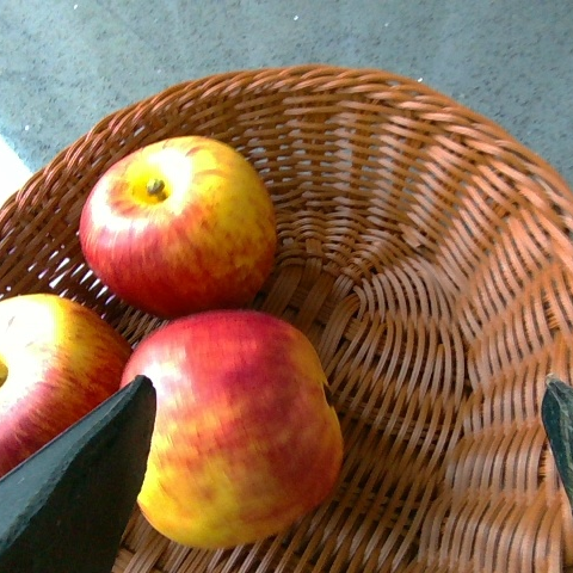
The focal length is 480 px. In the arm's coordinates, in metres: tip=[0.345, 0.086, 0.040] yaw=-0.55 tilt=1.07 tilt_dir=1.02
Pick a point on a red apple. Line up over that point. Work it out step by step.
Red apple: at (245, 458)
Spot straight below the gripper: (324, 446)
Error right in the image ≈ -0.022 m
Error up in the image ≈ -0.006 m
Image right, in the arm's axes = (cos(yaw), sin(yaw)) = (cos(-0.55), sin(-0.55)) = (0.853, -0.523)
Image up, in the arm's axes = (-sin(yaw), cos(yaw)) = (0.523, 0.853)
Move = error right × image right + error up × image up = -0.022 × (0.853, -0.523) + (-0.006) × (0.523, 0.853) = (-0.022, 0.006) m
Goal = tip + move = (0.345, 0.086) + (-0.022, 0.006) = (0.323, 0.092) m
Length of the move = √((-0.022)² + 0.006²) = 0.023 m
Lined up already (within 0.02 m)? 0.023 ≥ 0.02, so no
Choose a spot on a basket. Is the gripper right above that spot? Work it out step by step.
Basket: at (443, 273)
Spot straight below the gripper: (324, 446)
Error right in the image ≈ 0.062 m
Error up in the image ≈ 0.093 m
Image right, in the arm's axes = (cos(yaw), sin(yaw)) = (cos(-0.55), sin(-0.55)) = (0.853, -0.523)
Image up, in the arm's axes = (-sin(yaw), cos(yaw)) = (0.523, 0.853)
Move = error right × image right + error up × image up = 0.062 × (0.853, -0.523) + 0.093 × (0.523, 0.853) = (0.102, 0.047) m
Goal = tip + move = (0.345, 0.086) + (0.102, 0.047) = (0.447, 0.133) m
Length of the move = √(0.102² + 0.047²) = 0.112 m
Lined up (within 0.02 m)? 0.112 ≥ 0.02, so no
